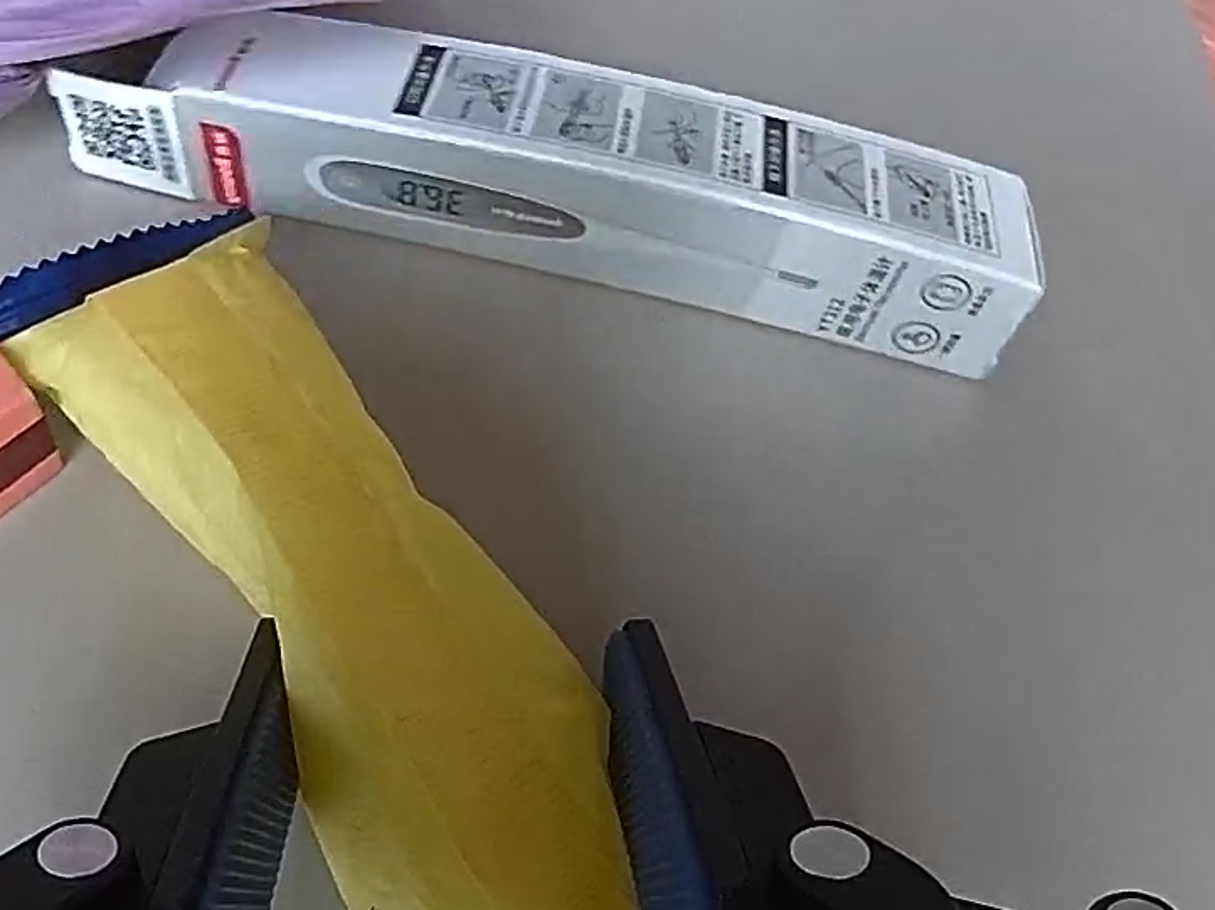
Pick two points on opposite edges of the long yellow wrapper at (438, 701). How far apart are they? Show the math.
Actual size: about 3.2 cm
Endpoints: (299, 784), (556, 632)
Size in the image = sqrt((556 - 299)^2 + (784 - 632)^2) = 299 px
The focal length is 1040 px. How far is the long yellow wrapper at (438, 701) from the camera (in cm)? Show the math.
Depth = focal length * actual size / size in the image = 1040 * 3.2 / 299 = 11.1 cm
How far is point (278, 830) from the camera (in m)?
0.097
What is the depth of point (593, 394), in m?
0.156
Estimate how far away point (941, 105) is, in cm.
21.0
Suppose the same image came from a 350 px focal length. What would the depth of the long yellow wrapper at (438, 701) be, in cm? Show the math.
Depth = focal length * actual size / size in the image = 350 * 3.2 / 299 = 3.7 cm
